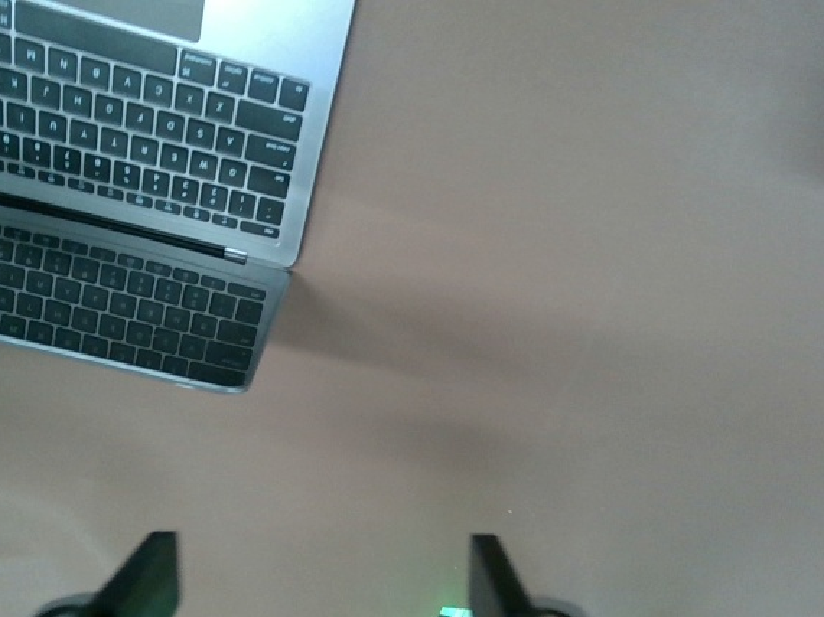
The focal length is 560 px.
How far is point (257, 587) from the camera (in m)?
0.51
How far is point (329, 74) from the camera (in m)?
0.34
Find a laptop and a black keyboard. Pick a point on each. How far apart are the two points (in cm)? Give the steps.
Laptop: at (110, 157), depth ≈ 35.5 cm
Black keyboard: at (71, 101), depth ≈ 34.1 cm
Gap in the image plane ≈ 3.5 cm
Depth gap = 35.5 - 34.1 = 1.4 cm
Straight-line distance = √(gap in the image plane² + depth gap²) = √(3.5² + 1.4²) = 3.8 cm
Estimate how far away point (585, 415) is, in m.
0.45
